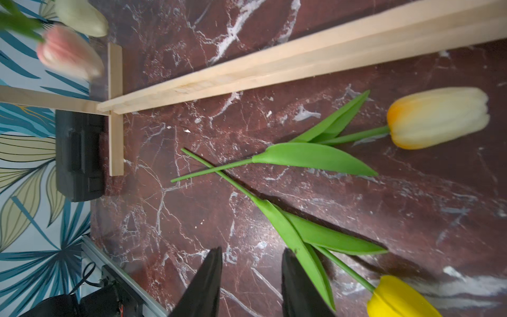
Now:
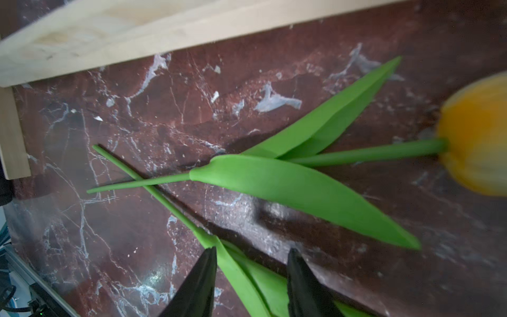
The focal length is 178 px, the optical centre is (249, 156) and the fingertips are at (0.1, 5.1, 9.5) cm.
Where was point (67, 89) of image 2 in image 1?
[167, 113]
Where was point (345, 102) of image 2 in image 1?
[342, 112]
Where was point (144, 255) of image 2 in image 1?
[209, 224]
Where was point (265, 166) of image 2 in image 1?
[300, 147]
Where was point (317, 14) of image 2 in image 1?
[328, 71]
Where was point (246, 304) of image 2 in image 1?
[286, 240]
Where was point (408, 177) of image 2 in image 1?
[381, 151]
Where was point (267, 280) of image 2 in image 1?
[301, 222]
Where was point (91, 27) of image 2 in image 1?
[213, 80]
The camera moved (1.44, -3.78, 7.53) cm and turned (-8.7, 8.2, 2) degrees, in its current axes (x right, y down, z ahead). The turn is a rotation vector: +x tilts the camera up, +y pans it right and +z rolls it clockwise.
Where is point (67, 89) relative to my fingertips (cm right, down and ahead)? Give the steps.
In image 1: (167, 113)
Lens distortion: small
Without the rotation = (167, 113) rotated by (8.7, -8.2, -2) degrees = (126, 82)
Parallax in x = 126 - 67 = 59 px
Pixels from centre = 126 - 249 = -123 px
Depth = (focal length * move right - pixels from centre * move ahead) / parallax = (178 * 1.44 - (-123) * 7.53) / 59 = (256.32 - (-926.19)) / 59 = 1182.51 / 59 = 20.0 cm
Right of the camera ≈ -20.4 cm
Down from the camera ≈ -7.0 cm
From the fingertips = (right, down, depth) - fingertips = (-20.4, -7.0, 20.0) - (0.1, 5.1, 9.5) = (-20.5, -12.1, 10.5) cm
Would the fingertips close on that exact spot? no
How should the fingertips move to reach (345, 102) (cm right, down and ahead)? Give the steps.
In image 1: (342, 112)
Lens distortion: small
Without the rotation = (342, 112) rotated by (8.7, -8.2, -2) degrees = (313, 83)
Parallax in x = 313 - 345 = -32 px
Pixels from centre = 313 - 249 = 64 px
Depth = (focal length * move right - pixels from centre * move ahead) / parallax = (178 * 1.44 - 64 * 7.53) / (-32) = (256.32 - 481.92) / (-32) = -225.6 / (-32) = 7.0 cm
Right of the camera = (x - centre x) * depth / focal length = (345 - 249) * 7.0 / 178 = 3.8 cm
Down from the camera = (y - centre y) * depth / focal length = (102 - 156) * 7.0 / 178 = -2.1 cm
From the fingertips = (right, down, depth) - fingertips = (3.8, -2.1, 7.0) - (0.1, 5.1, 9.5) = (3.7, -7.2, -2.5) cm
Would the fingertips close on that exact spot? no
